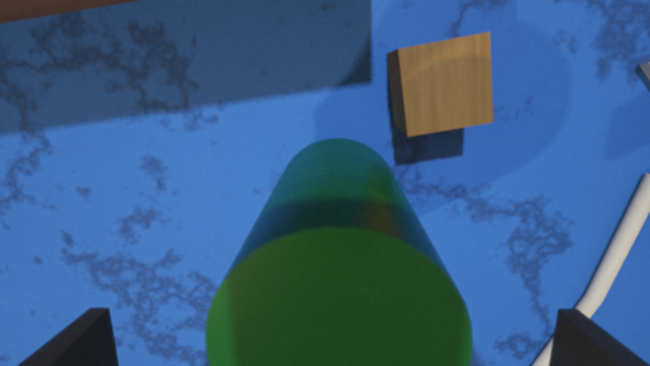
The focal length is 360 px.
Prompt: Depth reading at the spot at pixel column 583, row 222? [centimeters]
Response: That's 15 centimetres.

Prompt: Find the depth of the cube located at column 442, row 84. [centimeters]
Response: That's 11 centimetres.

Prompt: How much further away from here is the spot at pixel column 484, row 203 than the cylinder located at column 338, row 275? [centimeters]
Response: That's about 9 centimetres.

Prompt: Give me the depth of the spot at pixel column 335, row 115. [centimeters]
Response: The camera is 14 centimetres from the spot at pixel column 335, row 115.

Prompt: i need the depth for the spot at pixel column 245, row 256
[centimeters]
Response: Depth: 6 centimetres.

Prompt: distance the cylinder located at column 338, row 275 and the spot at pixel column 333, row 65
[centimeters]
Response: Around 10 centimetres, point to point.

